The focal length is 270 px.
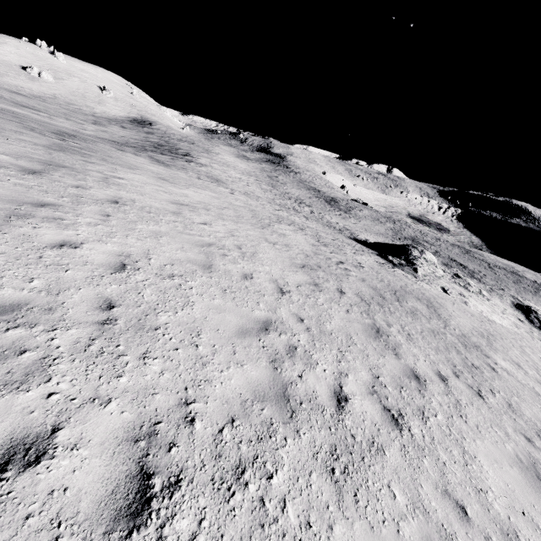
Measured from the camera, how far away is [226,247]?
30.5 ft

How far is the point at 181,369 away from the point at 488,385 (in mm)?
9071

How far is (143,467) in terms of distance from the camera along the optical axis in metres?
2.60

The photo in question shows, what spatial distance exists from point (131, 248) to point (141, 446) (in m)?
4.69

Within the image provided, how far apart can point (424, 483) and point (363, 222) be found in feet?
180

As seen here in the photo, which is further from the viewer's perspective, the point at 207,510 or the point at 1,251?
the point at 1,251

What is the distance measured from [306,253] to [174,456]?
1161cm

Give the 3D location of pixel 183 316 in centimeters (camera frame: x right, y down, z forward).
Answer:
(-158, 83, 488)

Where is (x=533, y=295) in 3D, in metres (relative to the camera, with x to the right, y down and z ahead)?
(36.38, 3.45, 37.38)

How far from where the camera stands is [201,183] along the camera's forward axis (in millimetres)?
20438

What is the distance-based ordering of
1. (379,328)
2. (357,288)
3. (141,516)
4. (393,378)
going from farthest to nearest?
(357,288)
(379,328)
(393,378)
(141,516)

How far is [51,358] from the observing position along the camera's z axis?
3.15 m

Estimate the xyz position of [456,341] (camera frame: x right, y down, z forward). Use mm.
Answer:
(7413, 2807, 10758)

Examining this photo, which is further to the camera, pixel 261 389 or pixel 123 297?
pixel 123 297

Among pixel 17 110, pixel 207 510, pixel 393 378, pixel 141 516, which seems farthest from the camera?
pixel 17 110

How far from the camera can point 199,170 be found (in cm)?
3409

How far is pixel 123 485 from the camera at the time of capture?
95.0 inches

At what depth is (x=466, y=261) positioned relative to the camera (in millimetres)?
45906

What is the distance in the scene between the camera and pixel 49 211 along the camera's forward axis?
20.2 ft

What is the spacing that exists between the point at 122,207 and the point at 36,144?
19.2 ft

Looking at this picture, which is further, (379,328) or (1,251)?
(379,328)

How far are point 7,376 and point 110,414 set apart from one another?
1.10m

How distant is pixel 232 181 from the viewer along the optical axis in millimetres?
38219
